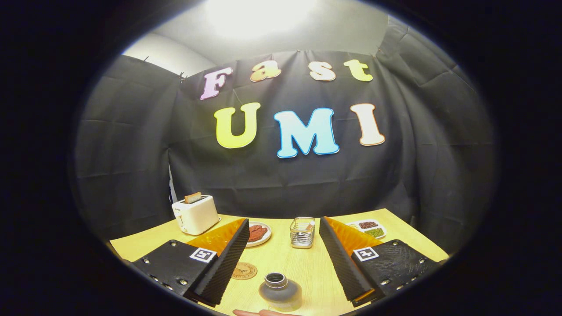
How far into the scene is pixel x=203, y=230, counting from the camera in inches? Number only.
19.9

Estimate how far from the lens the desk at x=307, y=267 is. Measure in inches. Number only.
10.7

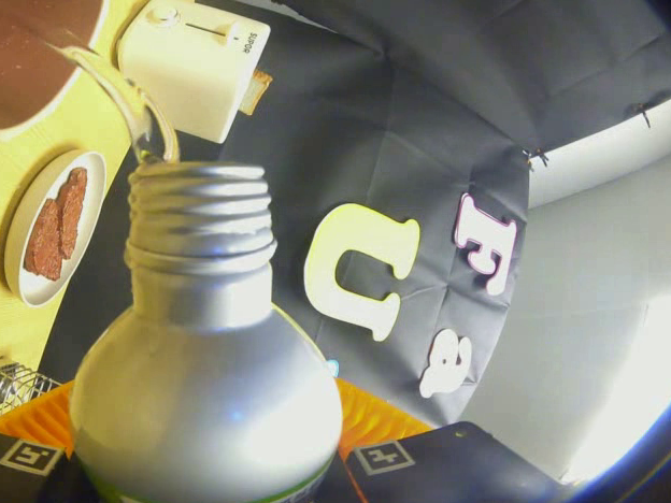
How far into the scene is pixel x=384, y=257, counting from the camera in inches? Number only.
35.1

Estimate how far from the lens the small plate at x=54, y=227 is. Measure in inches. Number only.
11.0

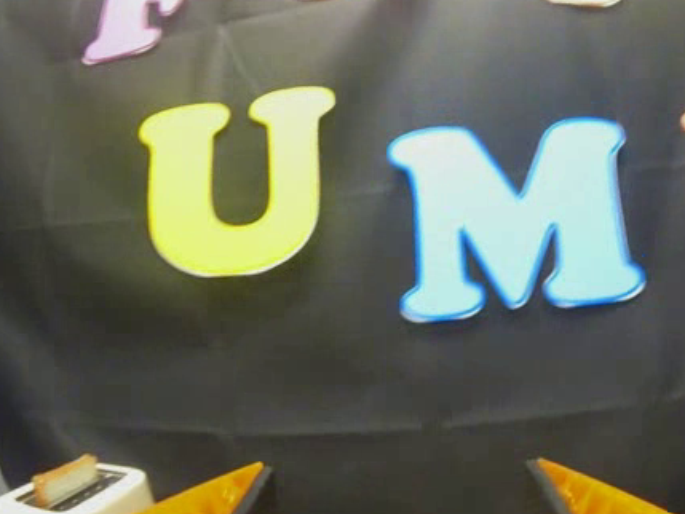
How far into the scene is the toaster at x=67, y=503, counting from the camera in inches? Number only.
17.6

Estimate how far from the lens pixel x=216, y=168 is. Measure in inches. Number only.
31.3

